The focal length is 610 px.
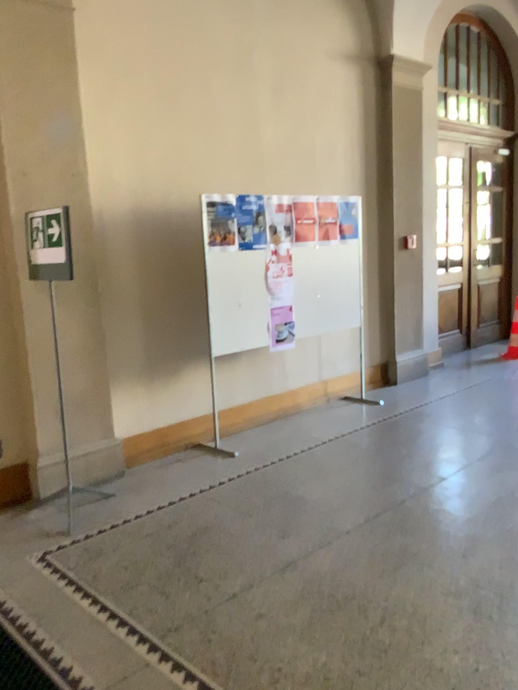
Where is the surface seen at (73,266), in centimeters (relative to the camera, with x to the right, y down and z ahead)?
(-118, -50, 388)

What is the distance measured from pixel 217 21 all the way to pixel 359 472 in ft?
11.5

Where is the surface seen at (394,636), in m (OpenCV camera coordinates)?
(0.53, 1.14, 2.40)

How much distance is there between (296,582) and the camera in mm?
2818

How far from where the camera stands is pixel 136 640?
245 cm

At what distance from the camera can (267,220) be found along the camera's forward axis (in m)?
4.85

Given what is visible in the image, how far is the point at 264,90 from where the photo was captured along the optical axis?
4956 mm

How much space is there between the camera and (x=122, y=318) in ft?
14.3

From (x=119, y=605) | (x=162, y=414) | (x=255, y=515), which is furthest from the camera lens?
(x=162, y=414)

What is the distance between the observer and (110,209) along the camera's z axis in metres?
4.23

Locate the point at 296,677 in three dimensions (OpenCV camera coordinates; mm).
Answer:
(132, 1193, 2206)

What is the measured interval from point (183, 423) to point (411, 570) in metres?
2.35

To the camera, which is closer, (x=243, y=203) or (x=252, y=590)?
(x=252, y=590)

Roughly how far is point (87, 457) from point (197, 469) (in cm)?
75

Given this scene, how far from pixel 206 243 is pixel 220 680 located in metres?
3.02

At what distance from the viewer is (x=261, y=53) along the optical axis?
4.92 m

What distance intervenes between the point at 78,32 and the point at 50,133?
753 mm

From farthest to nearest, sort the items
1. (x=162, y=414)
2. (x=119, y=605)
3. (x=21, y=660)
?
(x=162, y=414) > (x=119, y=605) > (x=21, y=660)

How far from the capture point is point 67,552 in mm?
3172

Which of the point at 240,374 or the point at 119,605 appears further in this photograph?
the point at 240,374

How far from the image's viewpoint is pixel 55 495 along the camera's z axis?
3.94m

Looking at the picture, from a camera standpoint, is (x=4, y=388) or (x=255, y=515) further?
(x=4, y=388)

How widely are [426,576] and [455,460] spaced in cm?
151
